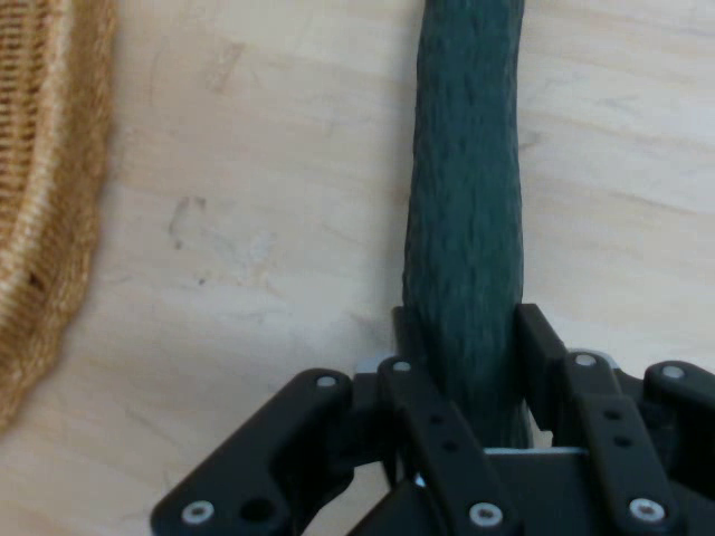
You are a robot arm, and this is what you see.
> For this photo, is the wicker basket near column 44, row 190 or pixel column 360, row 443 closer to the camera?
pixel column 360, row 443
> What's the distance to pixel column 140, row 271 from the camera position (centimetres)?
25.6 cm
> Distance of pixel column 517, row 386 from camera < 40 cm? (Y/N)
Y
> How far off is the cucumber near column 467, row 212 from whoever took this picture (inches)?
7.8 in
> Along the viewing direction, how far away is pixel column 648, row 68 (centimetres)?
25.4 cm
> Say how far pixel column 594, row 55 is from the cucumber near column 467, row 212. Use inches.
4.2 in
